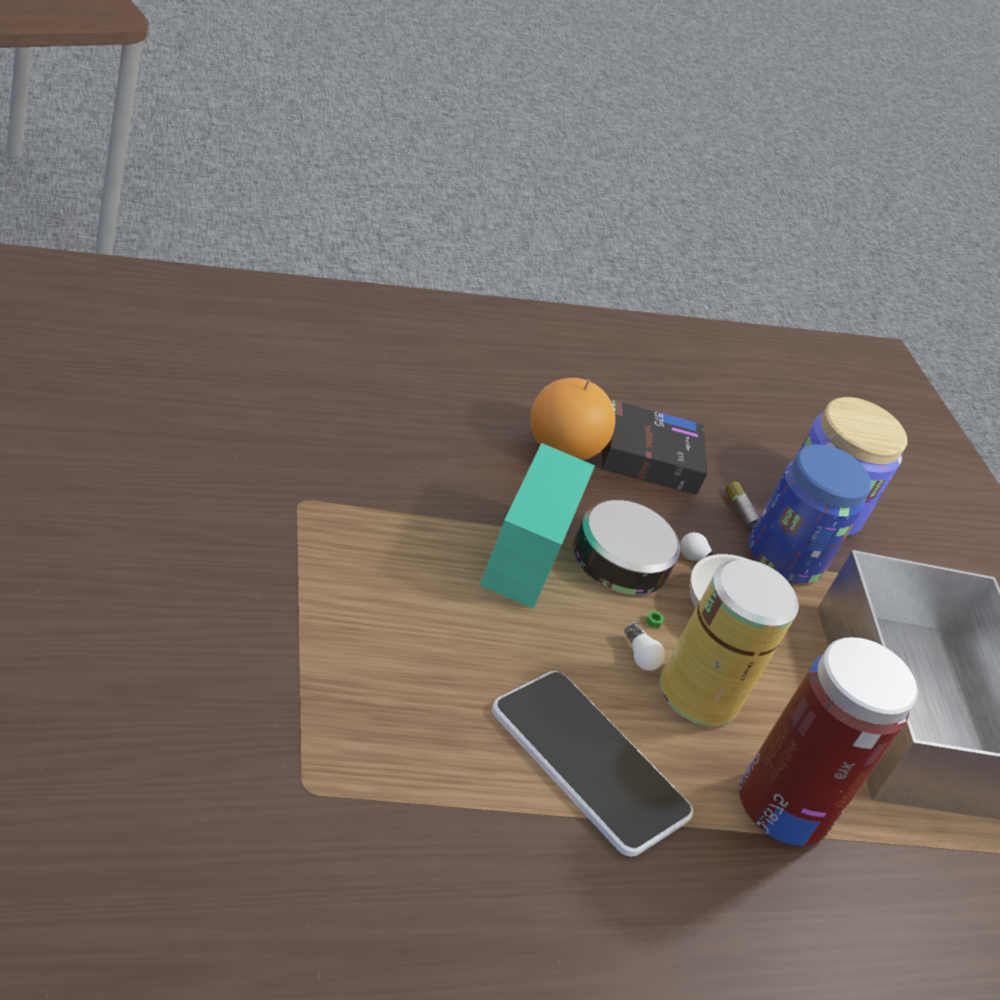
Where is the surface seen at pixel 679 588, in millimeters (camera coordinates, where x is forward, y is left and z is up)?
(1259, -151, -74)

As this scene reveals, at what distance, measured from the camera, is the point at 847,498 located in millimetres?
1242

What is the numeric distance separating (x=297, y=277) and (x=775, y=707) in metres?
0.614

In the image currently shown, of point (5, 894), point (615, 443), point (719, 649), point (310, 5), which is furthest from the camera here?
point (310, 5)

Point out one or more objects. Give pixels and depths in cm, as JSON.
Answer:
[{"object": "battery", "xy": [742, 504], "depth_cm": 135.2}, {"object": "can", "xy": [626, 547], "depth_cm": 122.3}]

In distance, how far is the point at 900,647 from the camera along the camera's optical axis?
1.280 meters

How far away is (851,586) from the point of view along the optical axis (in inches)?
48.69

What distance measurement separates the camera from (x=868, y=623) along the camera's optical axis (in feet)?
3.925

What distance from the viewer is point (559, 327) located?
1.507m

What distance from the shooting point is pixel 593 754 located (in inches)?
42.58

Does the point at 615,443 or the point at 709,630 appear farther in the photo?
the point at 615,443

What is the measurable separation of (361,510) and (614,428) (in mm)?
267

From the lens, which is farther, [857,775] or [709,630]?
[709,630]

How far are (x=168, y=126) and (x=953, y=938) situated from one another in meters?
2.382

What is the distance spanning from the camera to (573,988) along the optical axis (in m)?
0.943

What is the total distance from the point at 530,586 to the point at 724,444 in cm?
34.4

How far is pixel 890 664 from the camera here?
1.023 meters

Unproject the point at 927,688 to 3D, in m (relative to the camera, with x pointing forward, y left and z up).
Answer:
(1.250, -0.356, -0.157)
